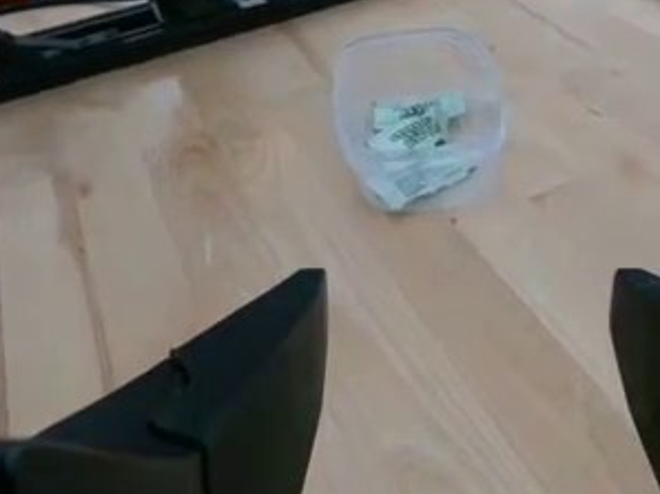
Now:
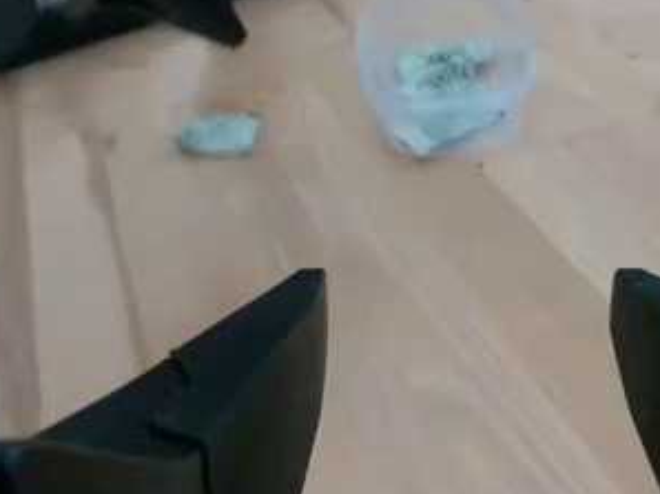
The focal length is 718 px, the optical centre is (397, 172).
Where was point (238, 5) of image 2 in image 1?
[213, 49]
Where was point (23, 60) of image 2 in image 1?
out of view
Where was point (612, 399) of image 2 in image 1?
[579, 461]
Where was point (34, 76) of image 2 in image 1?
[3, 116]
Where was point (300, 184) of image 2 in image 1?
[274, 236]
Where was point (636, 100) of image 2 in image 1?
[602, 158]
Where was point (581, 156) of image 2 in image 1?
[549, 213]
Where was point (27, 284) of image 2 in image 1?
out of view
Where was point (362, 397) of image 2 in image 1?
[336, 457]
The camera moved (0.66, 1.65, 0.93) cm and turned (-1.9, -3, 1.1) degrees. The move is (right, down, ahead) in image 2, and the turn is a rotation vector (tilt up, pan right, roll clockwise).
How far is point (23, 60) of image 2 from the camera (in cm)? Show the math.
In image 1: out of view, so can't triangulate
Depth by eye ≈ 54.7 cm
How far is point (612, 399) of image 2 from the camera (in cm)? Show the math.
In image 1: (579, 461)
Lens distortion: small
Without the rotation = (579, 461) rotated by (1.9, 3, -1.1) degrees = (622, 434)
Parallax in y = 434 − 399 = 35 px
Pixels from centre = 434 − 172 = 262 px
Depth = (focal length × move down − pixels from centre × move ahead) / parallax = (718 × 1.65 − 262 × 0.93) / 35 = (1184.7 − 243.66) / 35 = 941.04 / 35 = 26.9 cm
